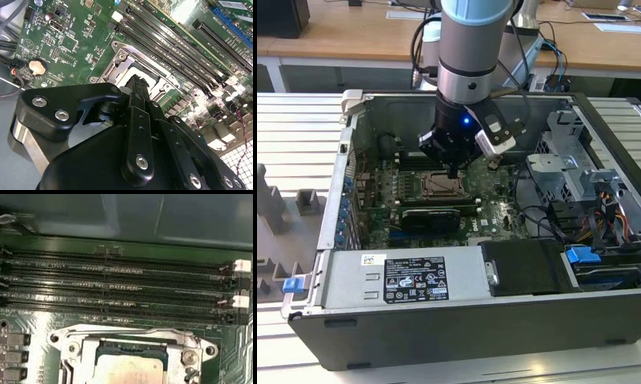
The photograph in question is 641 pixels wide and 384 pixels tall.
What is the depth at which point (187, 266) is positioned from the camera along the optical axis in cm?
21.0

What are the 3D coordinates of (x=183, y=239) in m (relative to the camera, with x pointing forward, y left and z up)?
(0.208, -0.034, 0.029)

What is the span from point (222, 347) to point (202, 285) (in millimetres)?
40

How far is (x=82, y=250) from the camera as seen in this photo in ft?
0.70

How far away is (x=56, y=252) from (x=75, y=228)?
0.74 inches

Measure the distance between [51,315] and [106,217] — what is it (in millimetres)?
68

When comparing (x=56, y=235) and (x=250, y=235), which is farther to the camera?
(x=56, y=235)

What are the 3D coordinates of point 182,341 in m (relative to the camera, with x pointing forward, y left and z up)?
(0.203, -0.033, -0.031)

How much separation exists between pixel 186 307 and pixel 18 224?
11.3 centimetres

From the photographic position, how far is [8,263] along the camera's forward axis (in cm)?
20.9

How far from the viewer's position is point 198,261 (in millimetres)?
210

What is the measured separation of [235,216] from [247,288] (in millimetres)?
47

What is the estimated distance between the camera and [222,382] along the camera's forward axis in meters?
0.20

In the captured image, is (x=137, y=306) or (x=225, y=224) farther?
(x=137, y=306)

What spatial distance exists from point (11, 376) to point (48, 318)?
40 mm

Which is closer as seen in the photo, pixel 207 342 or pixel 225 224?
pixel 225 224

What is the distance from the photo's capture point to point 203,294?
8.13 inches

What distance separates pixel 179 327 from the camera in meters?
0.21

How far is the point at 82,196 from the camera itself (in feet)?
0.54

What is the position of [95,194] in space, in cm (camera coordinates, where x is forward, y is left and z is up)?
(16.0, 1.4, 4.3)

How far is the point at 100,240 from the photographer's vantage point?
215mm
